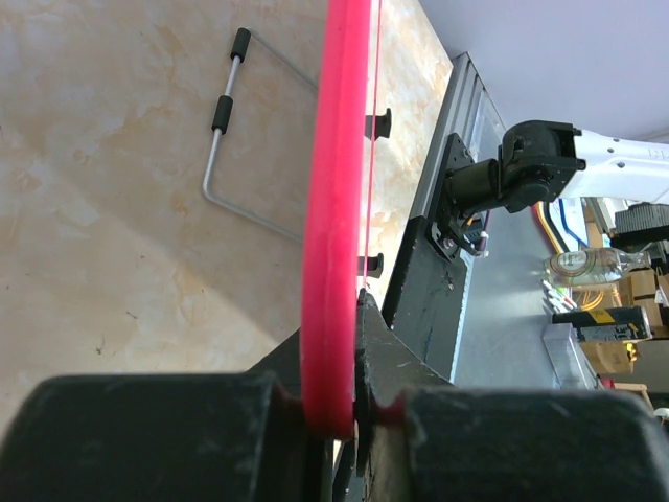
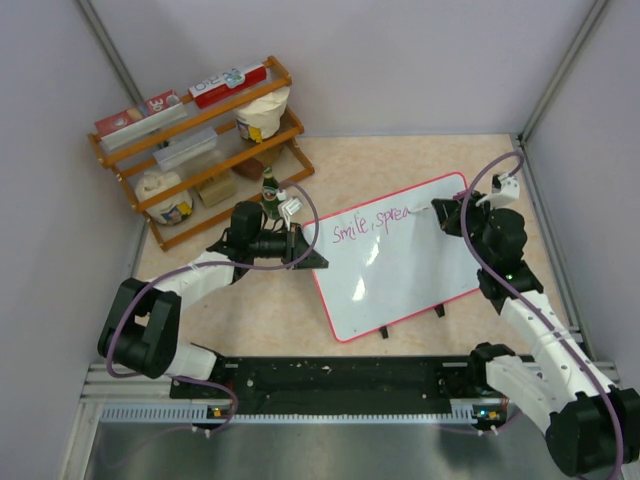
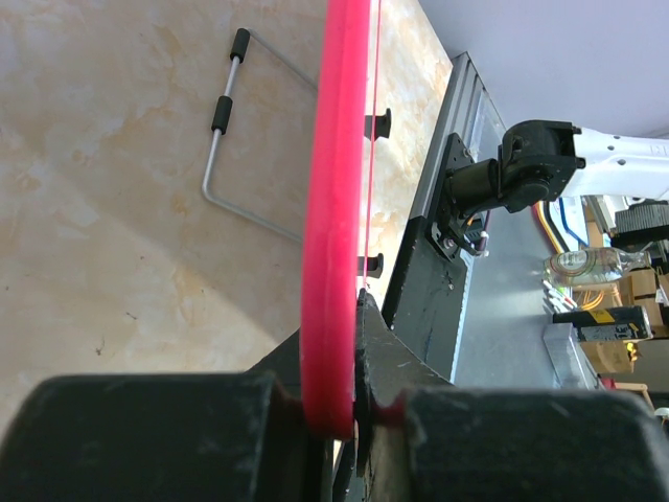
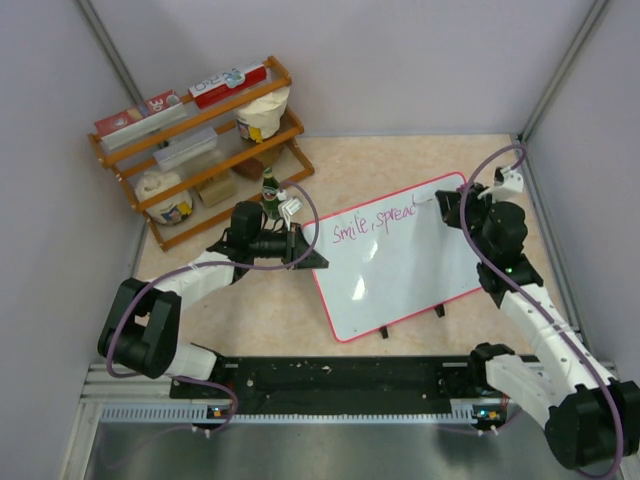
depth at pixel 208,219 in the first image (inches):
10.6
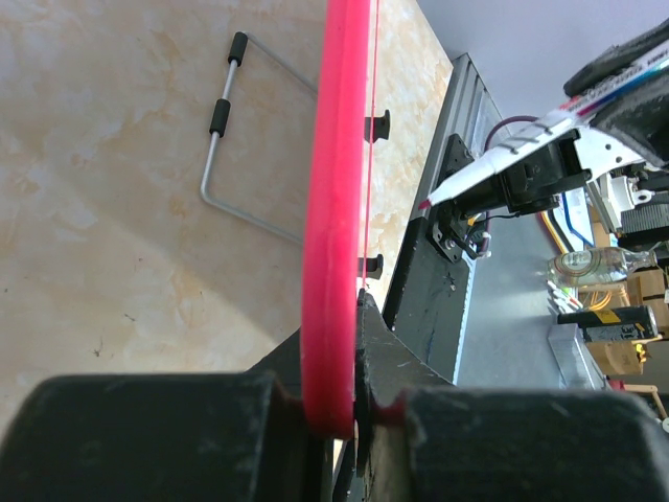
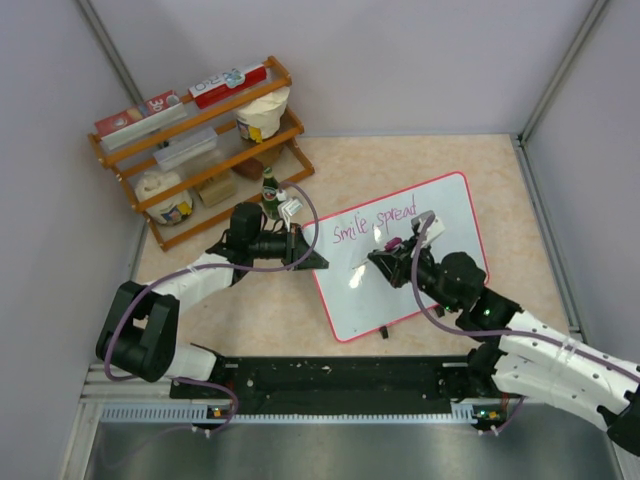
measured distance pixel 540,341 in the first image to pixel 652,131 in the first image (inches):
18.0
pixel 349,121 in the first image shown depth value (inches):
2.4
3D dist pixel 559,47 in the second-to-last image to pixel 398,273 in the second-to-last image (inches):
20.2
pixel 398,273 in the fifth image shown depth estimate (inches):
17.0
